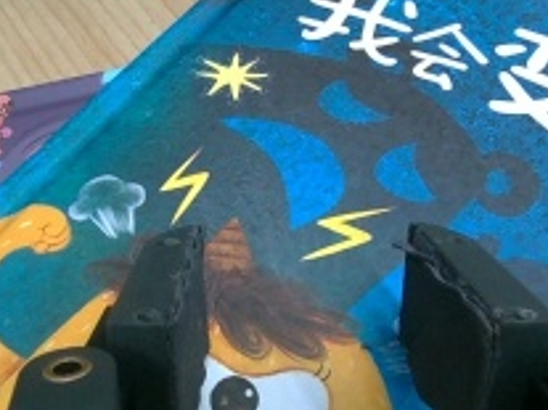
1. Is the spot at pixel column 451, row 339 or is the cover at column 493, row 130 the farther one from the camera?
cover at column 493, row 130
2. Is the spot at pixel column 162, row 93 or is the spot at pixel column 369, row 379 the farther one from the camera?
spot at pixel column 162, row 93
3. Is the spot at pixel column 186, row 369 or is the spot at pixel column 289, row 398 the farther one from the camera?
spot at pixel column 289, row 398
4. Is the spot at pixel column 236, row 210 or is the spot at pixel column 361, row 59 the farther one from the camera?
spot at pixel column 361, row 59
